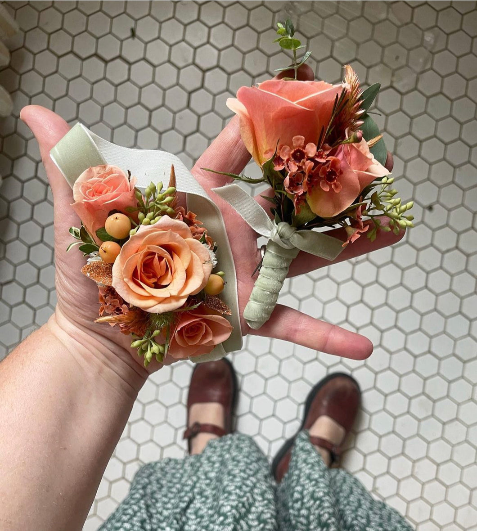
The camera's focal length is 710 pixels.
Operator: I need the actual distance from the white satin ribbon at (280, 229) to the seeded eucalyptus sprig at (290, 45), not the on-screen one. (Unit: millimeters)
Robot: 81
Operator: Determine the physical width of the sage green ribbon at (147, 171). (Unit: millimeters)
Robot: 24
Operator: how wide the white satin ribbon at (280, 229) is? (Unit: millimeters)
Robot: 10
